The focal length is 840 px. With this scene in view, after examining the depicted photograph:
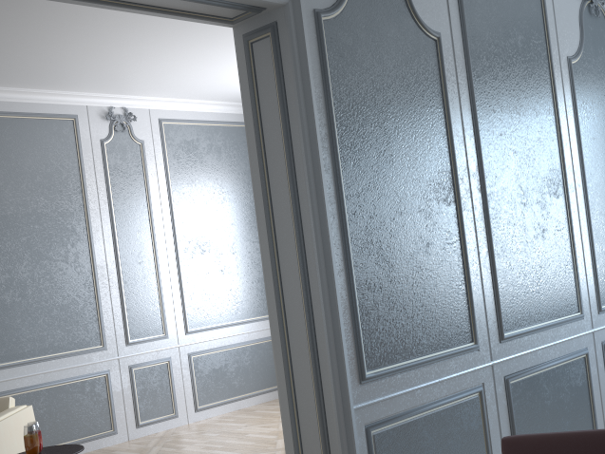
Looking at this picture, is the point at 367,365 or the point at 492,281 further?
the point at 492,281

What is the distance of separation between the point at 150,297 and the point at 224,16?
4051mm

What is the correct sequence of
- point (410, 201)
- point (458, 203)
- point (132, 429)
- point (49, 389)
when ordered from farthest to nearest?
point (132, 429) > point (49, 389) > point (458, 203) > point (410, 201)

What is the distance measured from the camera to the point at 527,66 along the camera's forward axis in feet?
14.3

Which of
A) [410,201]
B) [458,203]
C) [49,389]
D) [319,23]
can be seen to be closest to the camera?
[319,23]

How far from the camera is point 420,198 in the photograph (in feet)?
11.8

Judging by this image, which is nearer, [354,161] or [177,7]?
[177,7]

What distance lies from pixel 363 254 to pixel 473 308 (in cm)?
75

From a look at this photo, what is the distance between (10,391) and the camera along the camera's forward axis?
598 cm

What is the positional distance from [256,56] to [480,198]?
129cm

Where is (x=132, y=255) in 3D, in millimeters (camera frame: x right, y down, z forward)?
(-1374, 229, 6840)

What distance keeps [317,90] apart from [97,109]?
396cm

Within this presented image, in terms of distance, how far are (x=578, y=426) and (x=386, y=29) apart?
7.57 ft

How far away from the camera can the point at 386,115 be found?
349cm

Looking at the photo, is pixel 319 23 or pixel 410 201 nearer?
pixel 319 23

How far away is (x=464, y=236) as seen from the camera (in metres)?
3.77

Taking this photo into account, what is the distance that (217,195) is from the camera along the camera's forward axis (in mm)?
7547

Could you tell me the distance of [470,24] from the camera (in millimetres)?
4026

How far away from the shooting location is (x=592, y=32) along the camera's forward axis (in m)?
4.95

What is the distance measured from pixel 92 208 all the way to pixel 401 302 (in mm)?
3838

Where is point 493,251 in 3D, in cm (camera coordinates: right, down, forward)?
(89, 11, 392)

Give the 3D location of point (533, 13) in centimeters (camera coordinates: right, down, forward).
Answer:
(122, -112, 447)

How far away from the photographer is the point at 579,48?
4.80 m
